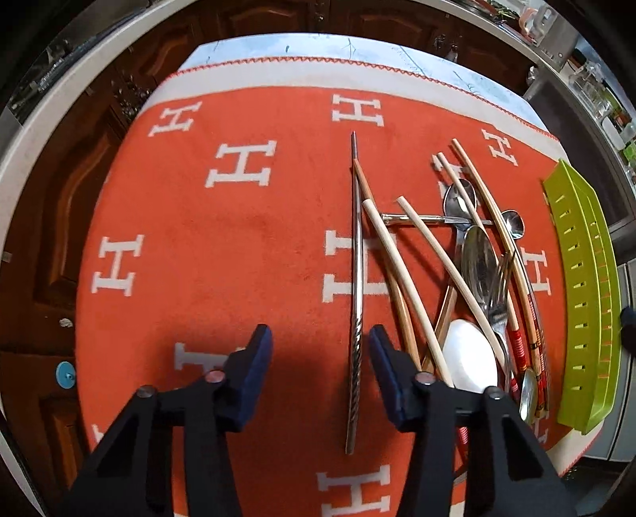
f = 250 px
### From the camera, how far is point 274,216, in centimetres?
The distance between the lens and point 274,216 is 15.2 centimetres.

### Let me know the depth of point 510,243. (in centimetres)
Looking through the camera, point 510,243 is about 15.1 centimetres away.

### Can you tell how much farther the camera is from point 355,87 than from point 375,347, in centimetres?
The distance from the camera to point 355,87 minus the distance to point 375,347 comes out to 9.5 centimetres.

### camera to point 264,271 distance pls
(in centimetres)
Point 264,271 has a depth from the camera of 14.2 centimetres.

### Let me know the depth of point 473,317. (in centimetres)
Point 473,317 sits 14.1 centimetres from the camera.

